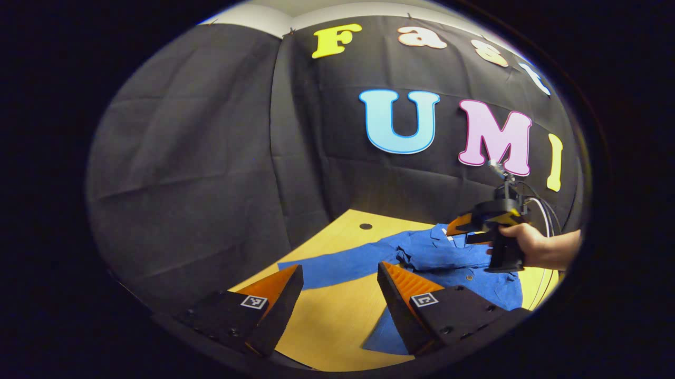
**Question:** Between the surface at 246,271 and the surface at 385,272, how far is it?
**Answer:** around 88.3cm

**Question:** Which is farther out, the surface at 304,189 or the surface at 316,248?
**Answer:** the surface at 304,189

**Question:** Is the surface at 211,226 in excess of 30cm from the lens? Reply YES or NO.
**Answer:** YES

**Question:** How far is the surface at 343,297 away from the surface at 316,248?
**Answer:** around 24.9cm

